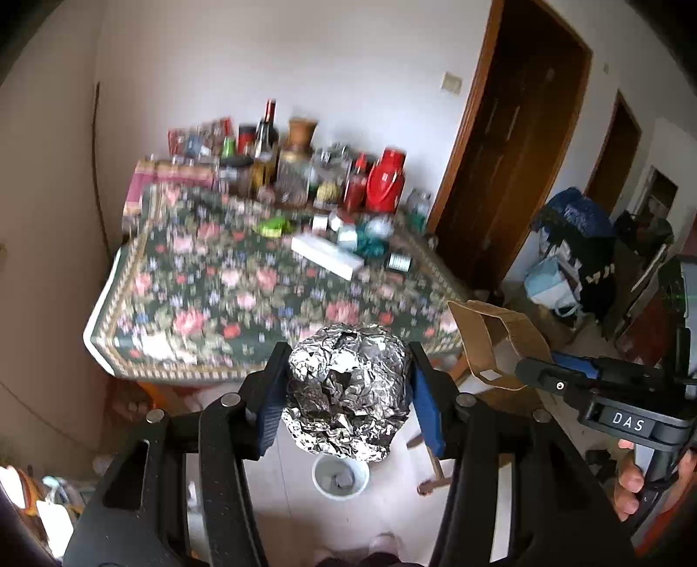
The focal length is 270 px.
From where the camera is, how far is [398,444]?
0.938 m

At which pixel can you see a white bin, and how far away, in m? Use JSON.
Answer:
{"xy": [340, 478], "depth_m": 0.781}

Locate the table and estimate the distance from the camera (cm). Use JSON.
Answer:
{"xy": [131, 349], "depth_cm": 31.7}

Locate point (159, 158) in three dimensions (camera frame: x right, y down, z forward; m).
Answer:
(-0.561, -0.361, 0.585)

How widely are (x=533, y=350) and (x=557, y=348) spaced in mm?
1756

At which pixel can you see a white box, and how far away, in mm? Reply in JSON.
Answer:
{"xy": [327, 255], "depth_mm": 541}

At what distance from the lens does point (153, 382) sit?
38.3cm

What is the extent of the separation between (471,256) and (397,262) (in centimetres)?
170.6

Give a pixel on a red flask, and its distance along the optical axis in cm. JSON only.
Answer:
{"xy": [386, 181], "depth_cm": 70.5}

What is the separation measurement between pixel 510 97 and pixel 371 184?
1.554 metres

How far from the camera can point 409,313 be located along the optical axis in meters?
0.480

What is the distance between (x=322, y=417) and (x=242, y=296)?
15.17 inches

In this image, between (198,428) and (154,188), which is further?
(154,188)

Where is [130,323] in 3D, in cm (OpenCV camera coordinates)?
(-36.8, 7.2, 33.7)

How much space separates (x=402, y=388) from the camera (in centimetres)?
9.0

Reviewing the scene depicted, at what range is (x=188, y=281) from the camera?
0.437 m

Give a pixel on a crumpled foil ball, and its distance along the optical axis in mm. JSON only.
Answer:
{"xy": [346, 393], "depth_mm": 92}

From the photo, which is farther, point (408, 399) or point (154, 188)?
point (154, 188)

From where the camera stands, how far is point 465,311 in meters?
0.217

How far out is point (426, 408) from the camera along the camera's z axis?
3.17 inches

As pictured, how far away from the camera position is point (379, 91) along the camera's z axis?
0.809m

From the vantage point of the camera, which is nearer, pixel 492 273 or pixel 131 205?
pixel 131 205
